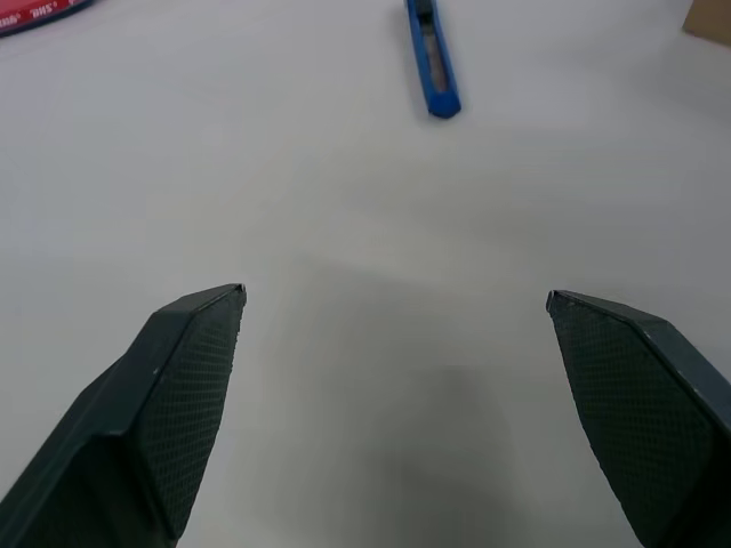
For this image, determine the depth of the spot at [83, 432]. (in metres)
0.06 m
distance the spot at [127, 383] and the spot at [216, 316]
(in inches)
1 in
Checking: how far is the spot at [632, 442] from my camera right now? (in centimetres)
7 cm
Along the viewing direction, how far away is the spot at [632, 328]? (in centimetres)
7 cm
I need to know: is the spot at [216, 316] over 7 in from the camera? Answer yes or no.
no
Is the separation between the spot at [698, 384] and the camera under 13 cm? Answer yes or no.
yes
